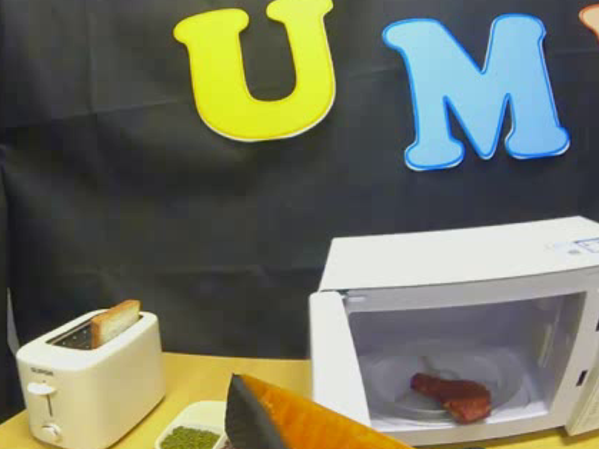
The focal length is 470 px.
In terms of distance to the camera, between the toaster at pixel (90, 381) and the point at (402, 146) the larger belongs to the point at (402, 146).
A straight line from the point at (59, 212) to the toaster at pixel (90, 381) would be 54.2 centimeters long.
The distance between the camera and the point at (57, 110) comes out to 84.6 centimeters.
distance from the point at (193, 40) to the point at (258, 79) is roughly 16.1 centimeters
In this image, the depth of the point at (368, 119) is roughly 83.2 centimeters.
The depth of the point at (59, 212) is 85.8 centimeters.
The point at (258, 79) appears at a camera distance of 84.1 centimeters.
